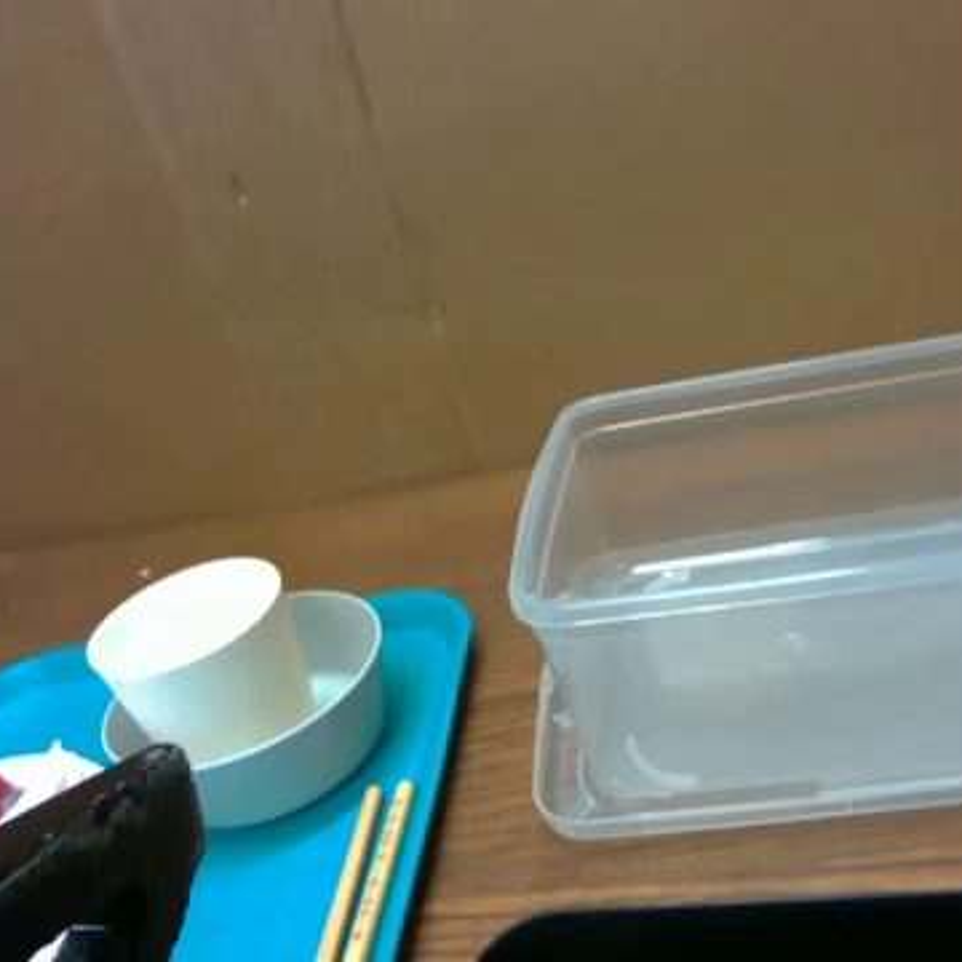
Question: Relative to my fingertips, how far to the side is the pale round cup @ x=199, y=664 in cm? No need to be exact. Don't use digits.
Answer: left: fifteen centimetres

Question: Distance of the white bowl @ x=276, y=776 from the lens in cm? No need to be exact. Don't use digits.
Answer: thirty-four centimetres

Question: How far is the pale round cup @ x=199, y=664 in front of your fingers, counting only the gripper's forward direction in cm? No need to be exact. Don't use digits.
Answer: nineteen centimetres

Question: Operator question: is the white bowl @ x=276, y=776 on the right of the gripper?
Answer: no

